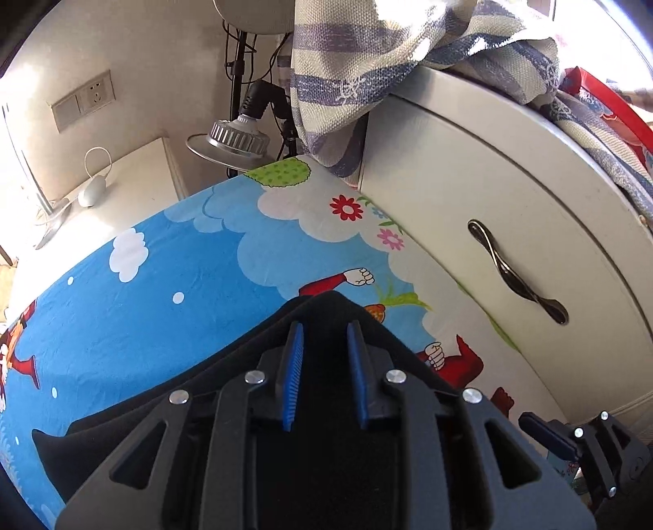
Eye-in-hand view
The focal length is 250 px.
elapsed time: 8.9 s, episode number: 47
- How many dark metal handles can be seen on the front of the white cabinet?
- One
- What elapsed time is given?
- 8.9 s
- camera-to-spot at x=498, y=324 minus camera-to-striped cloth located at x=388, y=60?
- 6.5 centimetres.
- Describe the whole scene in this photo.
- A black gripper reaches over a bed covered with a colorful cartoon-print sheet, with dark fabric between its jaws. A white cabinet with a striped cloth on top stands to the right. Behind the bed are a plain wall, a white surface and a metal lamp-like fixture on a dark pole.
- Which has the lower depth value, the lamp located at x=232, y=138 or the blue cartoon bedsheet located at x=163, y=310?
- The blue cartoon bedsheet.
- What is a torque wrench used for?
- It is used to tighten a bolt or nut to a specific torque.
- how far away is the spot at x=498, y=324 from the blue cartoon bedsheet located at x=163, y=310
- 32.5 centimetres.
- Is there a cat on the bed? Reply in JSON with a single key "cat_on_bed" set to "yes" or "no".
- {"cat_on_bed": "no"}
